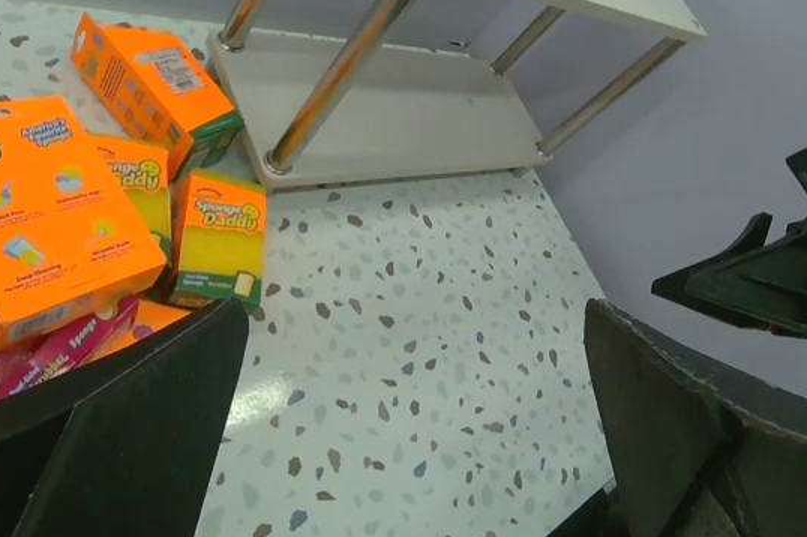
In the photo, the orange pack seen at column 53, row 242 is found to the left of the gripper.
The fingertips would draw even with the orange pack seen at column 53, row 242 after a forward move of 148 millimetres.
